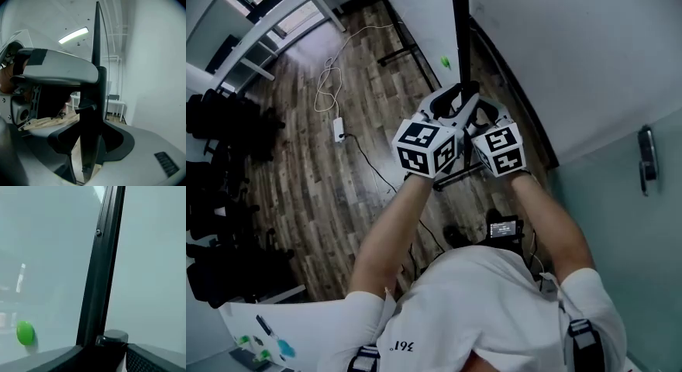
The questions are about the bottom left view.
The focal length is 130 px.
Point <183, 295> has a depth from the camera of 23 inches.
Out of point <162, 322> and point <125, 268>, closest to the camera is point <162, 322>.
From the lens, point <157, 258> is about 28 inches away.
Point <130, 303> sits 29 inches from the camera.
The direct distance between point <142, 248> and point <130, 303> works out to 14 inches.
